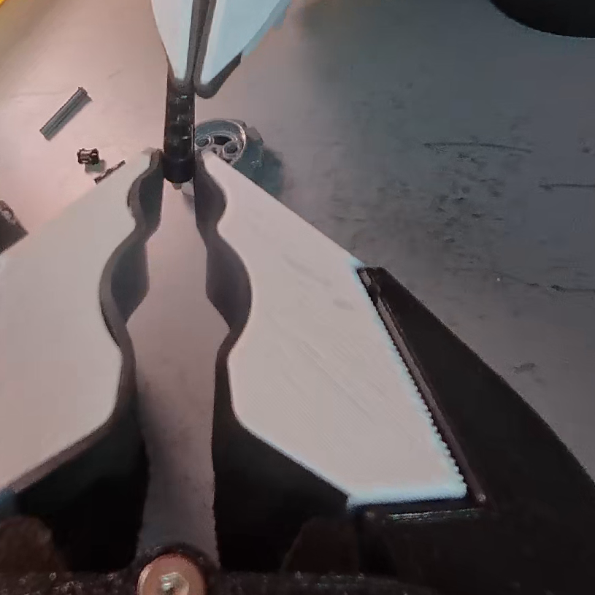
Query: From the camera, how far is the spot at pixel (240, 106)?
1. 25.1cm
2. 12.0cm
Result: 1
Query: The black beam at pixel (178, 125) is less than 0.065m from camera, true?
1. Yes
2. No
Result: 2
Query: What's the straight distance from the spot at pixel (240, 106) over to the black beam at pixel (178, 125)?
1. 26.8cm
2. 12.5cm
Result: 2
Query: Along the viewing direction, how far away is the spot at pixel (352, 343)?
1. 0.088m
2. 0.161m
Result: 1
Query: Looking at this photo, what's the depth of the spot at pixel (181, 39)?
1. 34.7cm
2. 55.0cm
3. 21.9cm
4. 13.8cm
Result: 4
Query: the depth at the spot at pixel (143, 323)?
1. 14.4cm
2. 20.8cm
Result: 2
